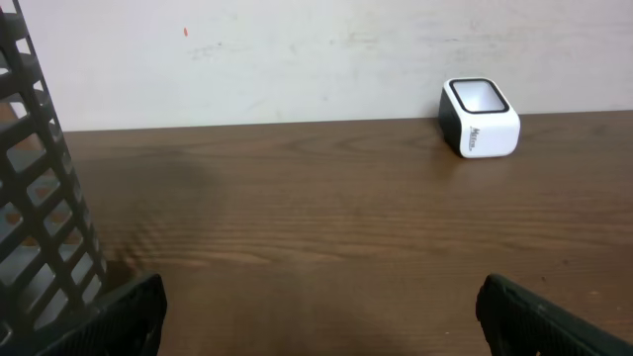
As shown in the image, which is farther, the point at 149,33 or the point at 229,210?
the point at 149,33

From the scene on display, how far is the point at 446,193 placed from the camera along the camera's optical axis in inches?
16.23

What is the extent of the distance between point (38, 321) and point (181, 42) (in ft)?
1.574

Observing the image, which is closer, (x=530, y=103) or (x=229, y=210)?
(x=229, y=210)

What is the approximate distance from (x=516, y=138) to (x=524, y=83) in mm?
193

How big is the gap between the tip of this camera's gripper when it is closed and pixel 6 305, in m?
0.164

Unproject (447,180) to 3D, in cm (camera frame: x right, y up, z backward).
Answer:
(17.5, -0.2, -43.7)

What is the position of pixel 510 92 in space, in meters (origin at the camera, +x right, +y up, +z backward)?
(0.359, 0.162, -0.596)

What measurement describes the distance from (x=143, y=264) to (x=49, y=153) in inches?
6.59

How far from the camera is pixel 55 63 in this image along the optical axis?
55.0 cm

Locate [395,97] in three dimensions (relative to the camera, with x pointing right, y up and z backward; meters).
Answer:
(0.141, 0.151, -0.597)

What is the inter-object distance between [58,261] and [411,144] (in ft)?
1.534

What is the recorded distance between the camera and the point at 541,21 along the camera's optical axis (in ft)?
1.747

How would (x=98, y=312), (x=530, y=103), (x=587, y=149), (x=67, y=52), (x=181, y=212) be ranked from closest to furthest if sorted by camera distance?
(x=98, y=312) < (x=181, y=212) < (x=587, y=149) < (x=67, y=52) < (x=530, y=103)

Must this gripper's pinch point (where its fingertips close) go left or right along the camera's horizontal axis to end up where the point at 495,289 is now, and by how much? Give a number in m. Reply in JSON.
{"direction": "right", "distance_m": 0.048}

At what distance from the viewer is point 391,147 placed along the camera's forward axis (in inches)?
20.54

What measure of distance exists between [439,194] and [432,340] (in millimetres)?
205

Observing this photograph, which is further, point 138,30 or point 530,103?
point 530,103

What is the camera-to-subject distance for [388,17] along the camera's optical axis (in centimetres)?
52.6

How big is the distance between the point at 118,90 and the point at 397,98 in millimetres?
510

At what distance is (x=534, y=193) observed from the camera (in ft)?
1.334

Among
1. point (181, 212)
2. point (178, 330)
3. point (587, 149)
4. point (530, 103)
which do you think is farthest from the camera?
point (530, 103)

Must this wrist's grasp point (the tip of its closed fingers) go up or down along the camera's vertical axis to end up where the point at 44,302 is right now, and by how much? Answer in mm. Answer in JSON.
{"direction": "down", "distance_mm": 36}

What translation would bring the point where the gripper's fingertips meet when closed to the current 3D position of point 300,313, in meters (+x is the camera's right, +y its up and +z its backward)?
(-0.015, -0.081, -0.176)

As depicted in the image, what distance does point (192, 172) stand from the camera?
18.57 inches

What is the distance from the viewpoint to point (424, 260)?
318mm

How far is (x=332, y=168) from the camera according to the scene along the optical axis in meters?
0.470
